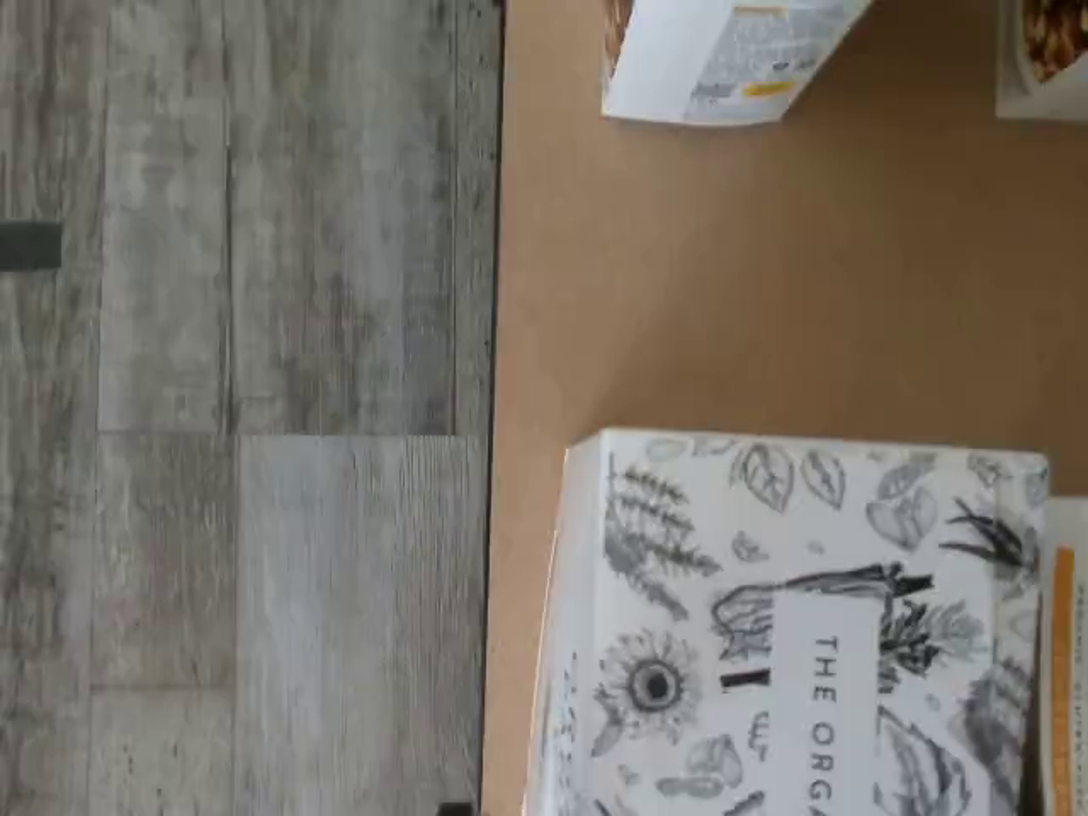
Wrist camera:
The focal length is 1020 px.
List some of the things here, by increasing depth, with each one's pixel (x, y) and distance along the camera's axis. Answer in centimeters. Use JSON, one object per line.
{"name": "white floral box", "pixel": [735, 626], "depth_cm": 14.1}
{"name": "white food carton", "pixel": [679, 62], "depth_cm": 27.8}

